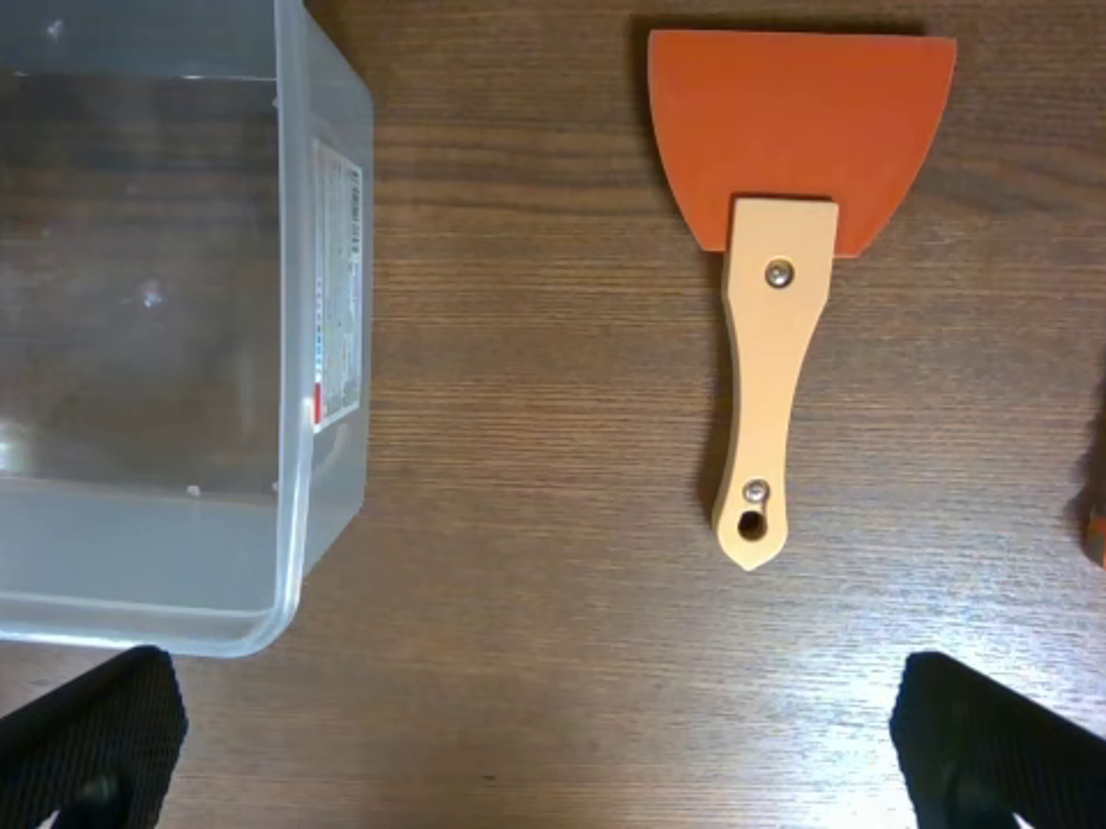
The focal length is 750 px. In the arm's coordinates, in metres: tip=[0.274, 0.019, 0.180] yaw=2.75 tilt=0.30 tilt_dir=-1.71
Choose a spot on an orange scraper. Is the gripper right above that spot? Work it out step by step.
Orange scraper: pixel (796, 116)
Spot straight below the gripper: (571, 436)
Gap right in the picture ≈ 0.074 m
Gap up in the picture ≈ 0.113 m
Picture right, in the arm's axes = (cos(yaw), sin(yaw)) = (cos(2.75), sin(2.75)) = (-0.924, 0.382)
Picture up, in the arm's axes = (-sin(yaw), cos(yaw)) = (-0.382, -0.924)
Move = gap right × picture right + gap up × picture up = 0.074 × (-0.924, 0.382) + 0.113 × (-0.382, -0.924) = (-0.112, -0.076) m
Goal = tip + move = (0.274, 0.019) + (-0.112, -0.076) = (0.162, -0.057) m
Length of the move = √((-0.112)² + (-0.076)²) = 0.135 m
Lined up (within 0.02 m)? 0.135 ≥ 0.02, so no
